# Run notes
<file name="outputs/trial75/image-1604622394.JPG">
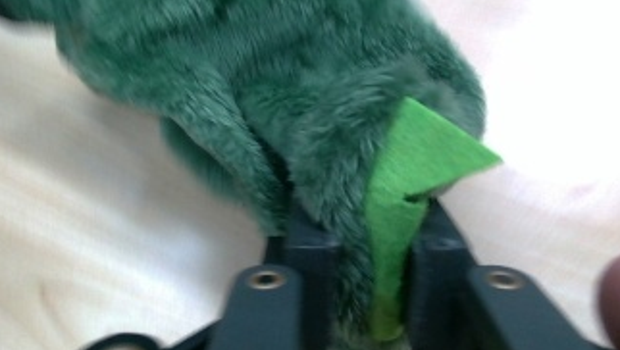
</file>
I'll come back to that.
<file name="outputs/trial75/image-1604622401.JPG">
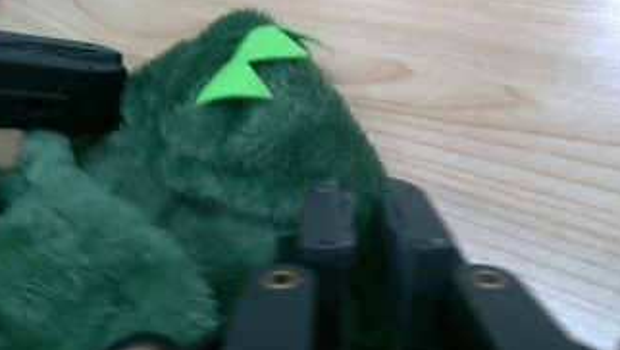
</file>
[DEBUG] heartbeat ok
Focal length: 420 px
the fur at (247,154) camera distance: 3.8 in
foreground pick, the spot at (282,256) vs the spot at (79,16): the spot at (282,256)
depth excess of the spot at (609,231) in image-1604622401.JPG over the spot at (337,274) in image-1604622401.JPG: 1.0 in
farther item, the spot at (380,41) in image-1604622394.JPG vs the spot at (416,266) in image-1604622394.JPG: the spot at (380,41) in image-1604622394.JPG
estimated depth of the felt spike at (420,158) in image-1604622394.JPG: 3.2 in
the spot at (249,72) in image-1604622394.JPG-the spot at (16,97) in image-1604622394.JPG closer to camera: the spot at (249,72) in image-1604622394.JPG
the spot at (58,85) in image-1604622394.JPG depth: 7.9 in
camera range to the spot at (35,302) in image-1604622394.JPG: 5.2 in
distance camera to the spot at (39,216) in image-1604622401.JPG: 3.6 in
